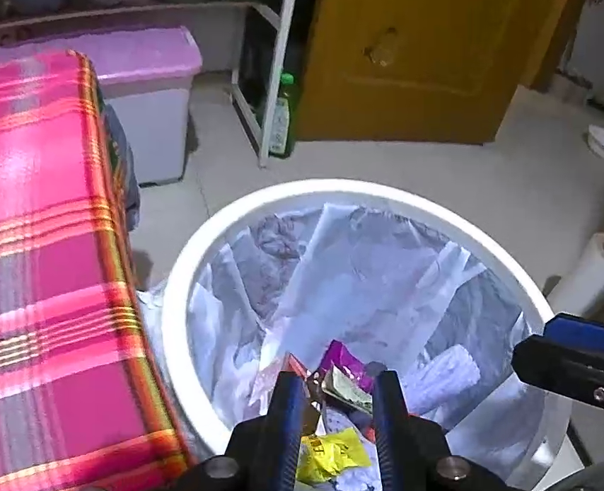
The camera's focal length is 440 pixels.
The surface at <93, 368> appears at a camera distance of 15.3 cm.
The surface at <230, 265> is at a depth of 28.1 cm.
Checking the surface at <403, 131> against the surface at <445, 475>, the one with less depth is the surface at <445, 475>.
